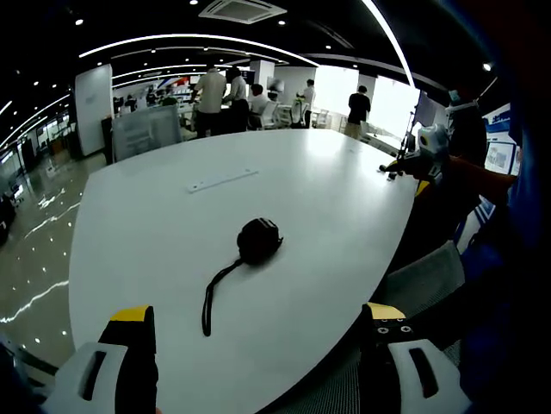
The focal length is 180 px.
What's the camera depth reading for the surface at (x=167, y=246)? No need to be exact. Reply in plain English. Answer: Looks like 379 mm.
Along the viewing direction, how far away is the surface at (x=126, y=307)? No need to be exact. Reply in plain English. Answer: 247 mm from the camera.
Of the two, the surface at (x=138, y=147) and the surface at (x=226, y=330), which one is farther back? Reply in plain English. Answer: The surface at (x=138, y=147), I'd say.
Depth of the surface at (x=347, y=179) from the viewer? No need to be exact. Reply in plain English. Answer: About 757 mm from the camera.
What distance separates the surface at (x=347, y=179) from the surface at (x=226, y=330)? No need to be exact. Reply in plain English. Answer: approx 757 mm
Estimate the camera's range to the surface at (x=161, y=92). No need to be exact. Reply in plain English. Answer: 4136 mm, roughly.
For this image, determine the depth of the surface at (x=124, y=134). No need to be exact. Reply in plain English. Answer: Roughly 770 mm from the viewpoint.
